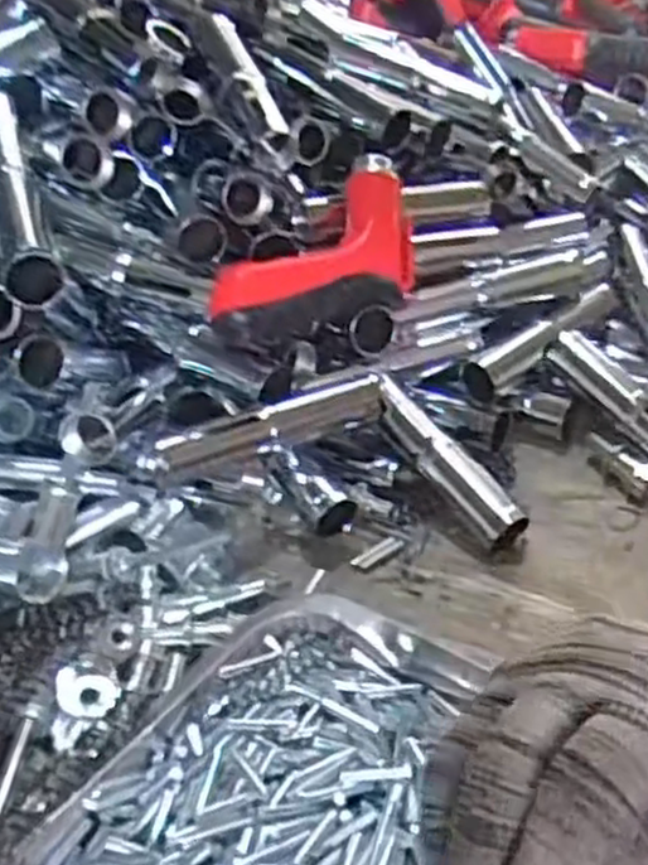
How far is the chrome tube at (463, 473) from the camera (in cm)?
51.5
